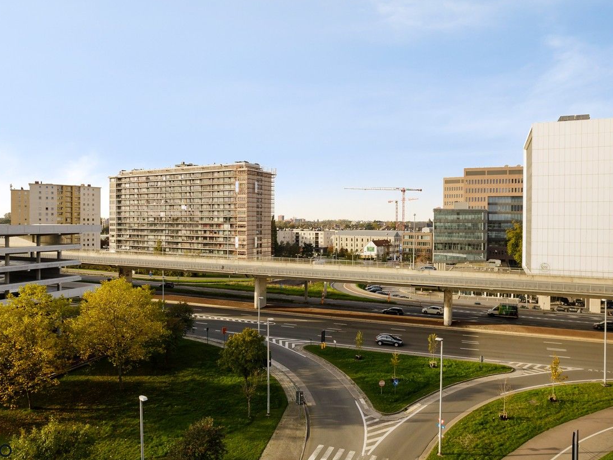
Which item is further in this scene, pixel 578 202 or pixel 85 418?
pixel 578 202

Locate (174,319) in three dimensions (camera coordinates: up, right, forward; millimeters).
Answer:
(-8776, -12936, 45357)

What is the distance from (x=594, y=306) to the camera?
70639mm

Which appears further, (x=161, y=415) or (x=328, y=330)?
(x=328, y=330)

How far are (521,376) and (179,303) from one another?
112ft

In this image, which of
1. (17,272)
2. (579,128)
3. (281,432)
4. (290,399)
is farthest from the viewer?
(579,128)

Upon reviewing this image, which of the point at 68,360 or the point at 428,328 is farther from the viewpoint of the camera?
the point at 428,328

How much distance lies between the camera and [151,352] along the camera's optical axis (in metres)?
40.4

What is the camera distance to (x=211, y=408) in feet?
110

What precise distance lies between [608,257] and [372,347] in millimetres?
43829

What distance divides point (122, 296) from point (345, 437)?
862 inches

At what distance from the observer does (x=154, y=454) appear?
27.4 metres

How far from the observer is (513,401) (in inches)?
1298

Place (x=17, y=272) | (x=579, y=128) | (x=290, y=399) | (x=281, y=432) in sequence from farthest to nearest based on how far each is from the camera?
(x=579, y=128) → (x=17, y=272) → (x=290, y=399) → (x=281, y=432)

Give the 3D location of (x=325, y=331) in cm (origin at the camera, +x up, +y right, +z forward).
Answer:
(-1173, 219, 5333)

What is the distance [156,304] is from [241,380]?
11957mm

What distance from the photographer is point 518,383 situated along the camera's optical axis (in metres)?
36.8

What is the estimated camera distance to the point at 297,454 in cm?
2712

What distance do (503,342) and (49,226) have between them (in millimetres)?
51612

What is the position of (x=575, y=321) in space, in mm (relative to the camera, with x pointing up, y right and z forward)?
(-12517, 36724, 62312)

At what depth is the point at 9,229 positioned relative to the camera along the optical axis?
46.6 meters

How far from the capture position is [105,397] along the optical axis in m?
36.0

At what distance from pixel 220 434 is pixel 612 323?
174 feet
